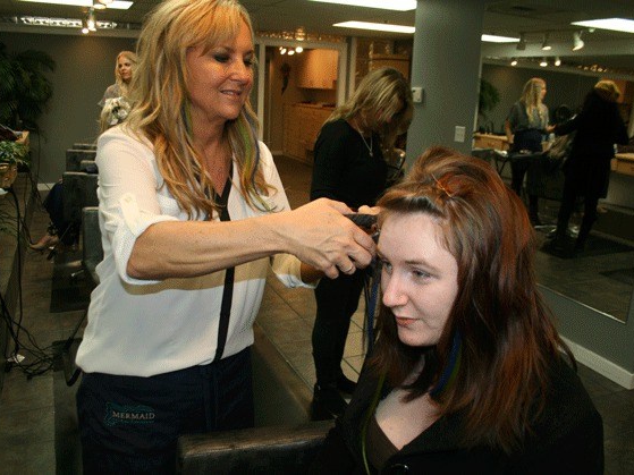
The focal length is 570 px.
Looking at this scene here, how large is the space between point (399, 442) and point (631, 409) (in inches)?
91.4

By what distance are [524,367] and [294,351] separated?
251 centimetres

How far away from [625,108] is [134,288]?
2.84 meters

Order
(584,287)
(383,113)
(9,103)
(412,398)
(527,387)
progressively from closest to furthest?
(527,387)
(412,398)
(383,113)
(584,287)
(9,103)

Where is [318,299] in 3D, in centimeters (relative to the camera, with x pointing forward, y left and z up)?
(246, -1, -27)

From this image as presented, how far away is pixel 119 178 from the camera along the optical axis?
3.35ft

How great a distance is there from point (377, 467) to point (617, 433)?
6.69ft

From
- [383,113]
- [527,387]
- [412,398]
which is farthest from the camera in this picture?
[383,113]

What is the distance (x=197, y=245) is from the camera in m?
0.91

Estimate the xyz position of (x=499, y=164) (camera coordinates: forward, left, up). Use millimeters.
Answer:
(3630, -1168, 464)

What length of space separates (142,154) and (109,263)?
0.22m

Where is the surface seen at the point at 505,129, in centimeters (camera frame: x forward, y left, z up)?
(377, -125, 72)

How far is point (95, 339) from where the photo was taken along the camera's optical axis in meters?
1.18

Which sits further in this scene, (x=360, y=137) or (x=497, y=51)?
(x=497, y=51)

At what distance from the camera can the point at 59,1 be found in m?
6.79

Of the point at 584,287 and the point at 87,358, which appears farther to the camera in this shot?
the point at 584,287

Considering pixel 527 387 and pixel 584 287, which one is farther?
pixel 584 287

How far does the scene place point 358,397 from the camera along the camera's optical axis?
4.03 ft

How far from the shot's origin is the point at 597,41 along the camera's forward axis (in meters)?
3.13

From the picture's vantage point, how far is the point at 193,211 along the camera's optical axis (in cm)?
112

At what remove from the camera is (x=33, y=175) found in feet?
27.0

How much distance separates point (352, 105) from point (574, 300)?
193 centimetres

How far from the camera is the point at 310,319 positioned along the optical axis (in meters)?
3.89
